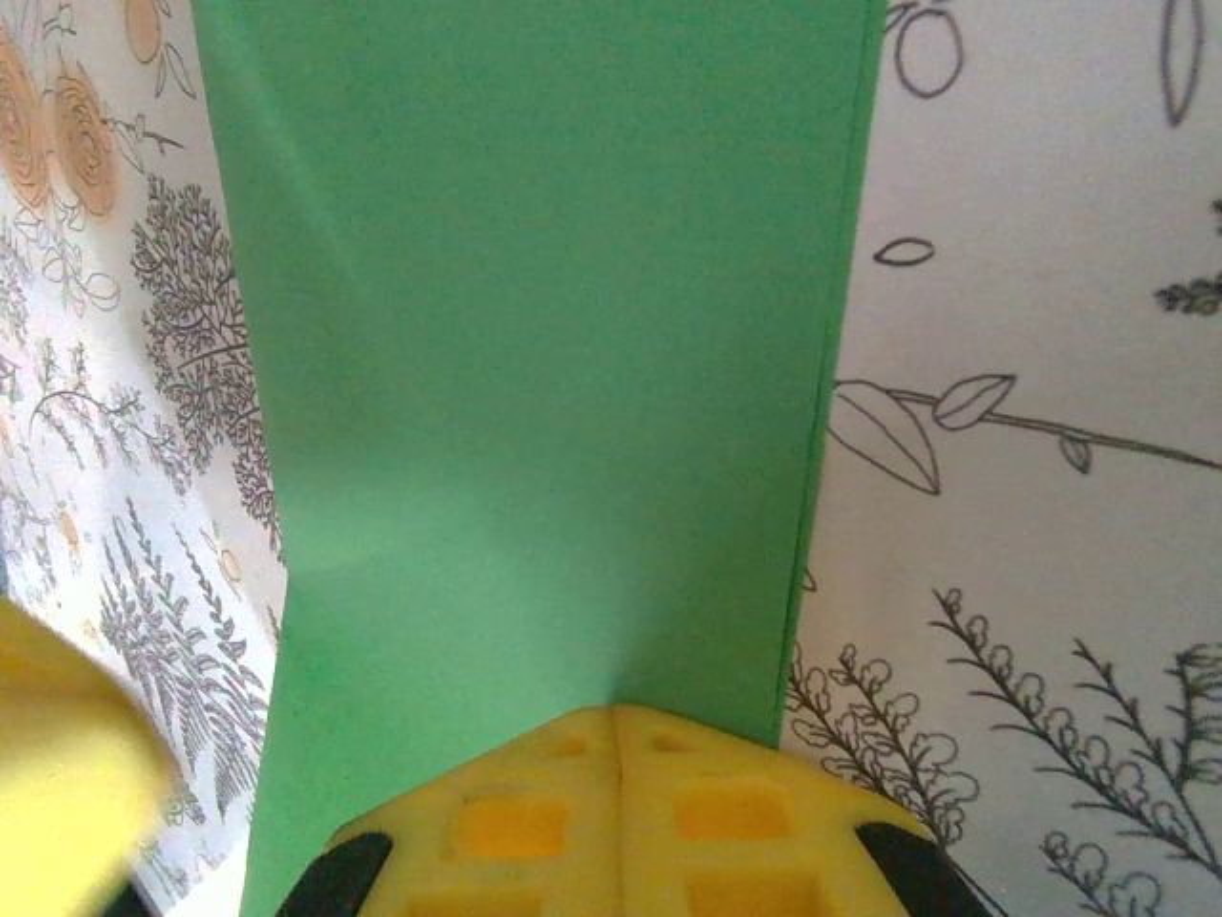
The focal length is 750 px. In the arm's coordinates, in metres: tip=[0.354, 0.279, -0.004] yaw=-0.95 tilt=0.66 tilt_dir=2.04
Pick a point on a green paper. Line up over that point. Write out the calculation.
Green paper: at (545, 234)
Going straight down, the gripper lands at: (626, 742)
Error right in the image ~ -0.009 m
Error up in the image ~ 0.061 m
Image right, in the arm's axes = (cos(yaw), sin(yaw)) = (cos(-0.95), sin(-0.95)) = (0.582, -0.813)
Image up, in the arm's axes = (-sin(yaw), cos(yaw)) = (0.813, 0.582)
Move = error right * image right + error up * image up = -0.009 * (0.582, -0.813) + 0.061 * (0.813, 0.582) = (0.044, 0.043) m
Goal = tip + move = (0.354, 0.279) + (0.044, 0.043) = (0.398, 0.322) m
Distance to move = sqrt(0.044**2 + 0.043**2) = 0.062 m
Lined up before moving (within 0.02 m)? 0.062 >= 0.02, so no
